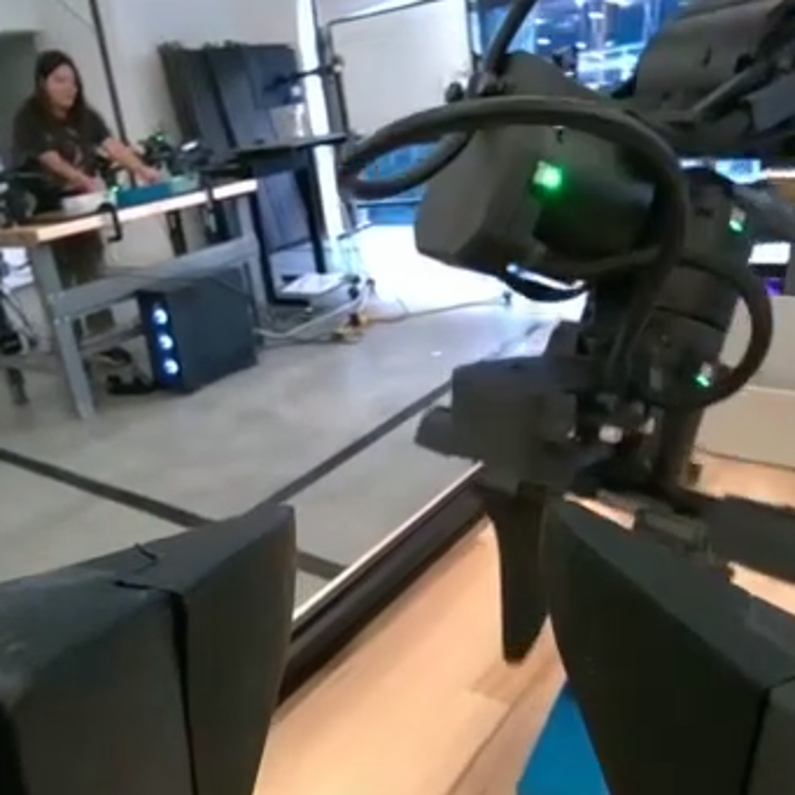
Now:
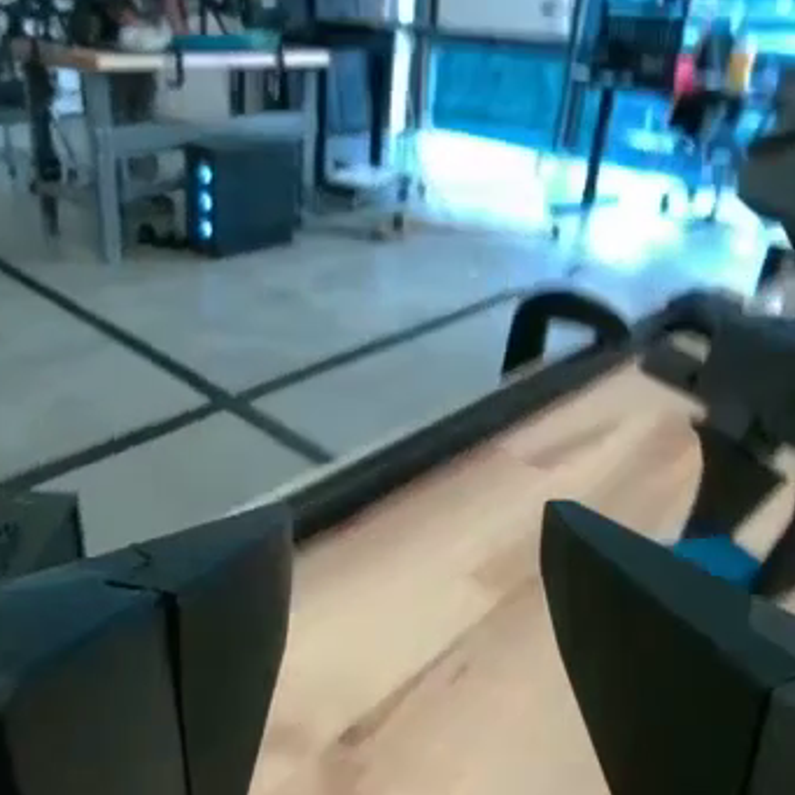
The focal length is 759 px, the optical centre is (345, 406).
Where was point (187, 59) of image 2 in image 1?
[122, 213]
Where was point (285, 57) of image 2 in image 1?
[214, 191]
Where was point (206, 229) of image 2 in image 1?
[171, 367]
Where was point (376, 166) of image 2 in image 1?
[323, 272]
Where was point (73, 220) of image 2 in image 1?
[40, 386]
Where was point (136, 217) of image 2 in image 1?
[101, 371]
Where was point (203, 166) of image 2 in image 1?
[157, 308]
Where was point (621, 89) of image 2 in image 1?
hidden
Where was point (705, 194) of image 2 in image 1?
hidden
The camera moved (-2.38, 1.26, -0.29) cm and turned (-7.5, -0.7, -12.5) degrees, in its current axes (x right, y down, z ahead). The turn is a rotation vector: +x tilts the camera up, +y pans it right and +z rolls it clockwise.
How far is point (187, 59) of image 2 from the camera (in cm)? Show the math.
Match in image 1: (122, 213)
Lens distortion: small
Corrected for the turn = (122, 213) rotated by (7.5, 0.7, 12.5) degrees = (182, 59)
Parallax in x = 182 - 187 = -5 px, too small to triangulate
Depth by eye ≈ 308.8 cm
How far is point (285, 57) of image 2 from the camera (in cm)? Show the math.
Match in image 1: (214, 191)
Lens distortion: small
Corrected for the turn = (214, 191) rotated by (7.5, 0.7, 12.5) degrees = (280, 56)
Parallax in x = 280 - 285 = -5 px, too small to triangulate
Depth by eye ≈ 343.5 cm
